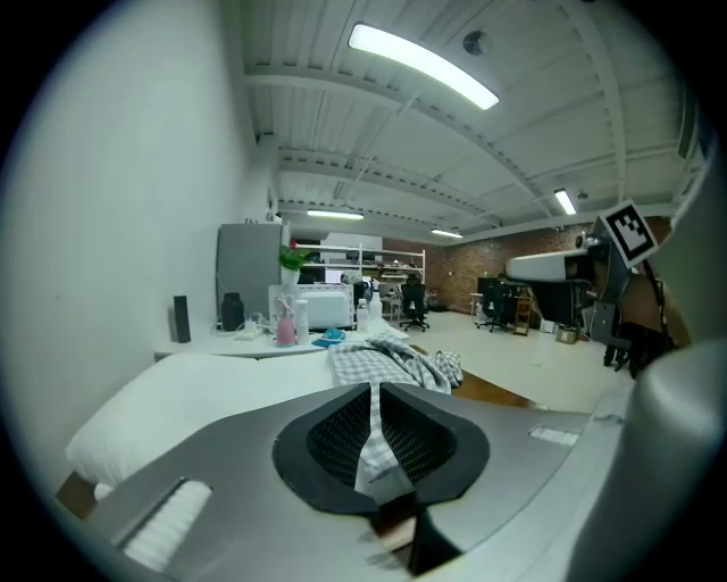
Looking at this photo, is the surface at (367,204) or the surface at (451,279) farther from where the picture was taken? The surface at (451,279)
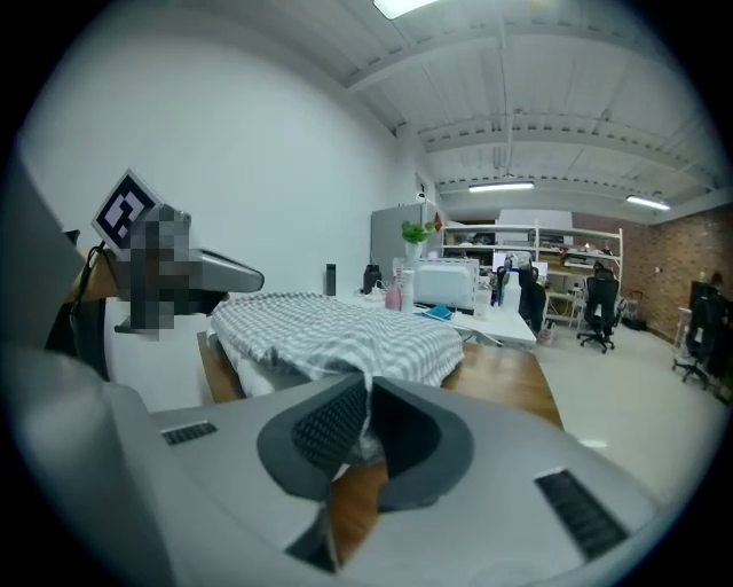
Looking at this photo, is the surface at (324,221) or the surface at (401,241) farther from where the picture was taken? The surface at (401,241)
